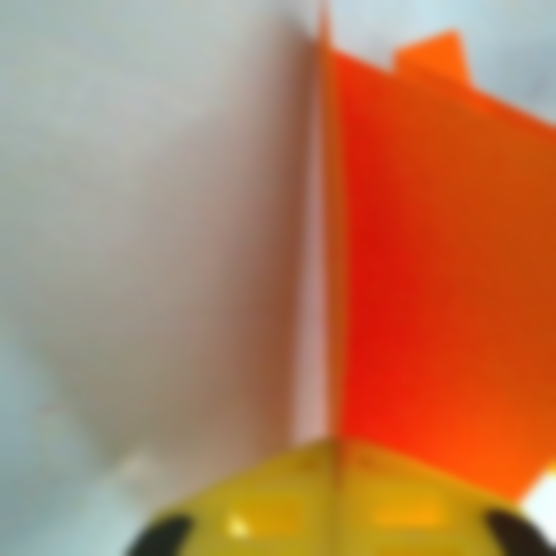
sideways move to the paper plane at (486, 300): right: 1.3 inches
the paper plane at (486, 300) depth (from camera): 4.0 inches
